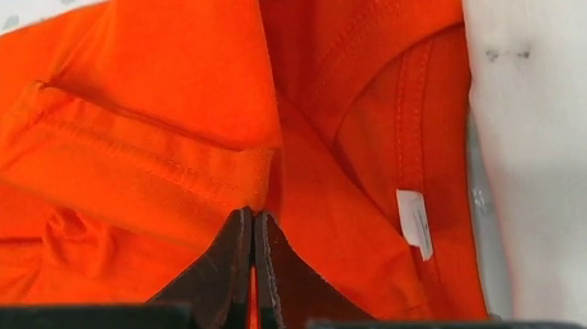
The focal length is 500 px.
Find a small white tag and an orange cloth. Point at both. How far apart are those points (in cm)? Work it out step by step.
Small white tag: at (409, 200), depth ~ 22.5 cm
Orange cloth: at (347, 79), depth ~ 22.3 cm
Gap across the image ~ 6.1 cm
Depth gap = 22.5 - 22.3 = 0.2 cm
Straight-line distance = sqrt(gap across the image**2 + depth gap**2) = sqrt(6.1**2 + 0.2**2) = 6.1 cm
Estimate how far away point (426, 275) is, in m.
0.226
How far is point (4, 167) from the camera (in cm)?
23.6
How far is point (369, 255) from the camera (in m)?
0.232
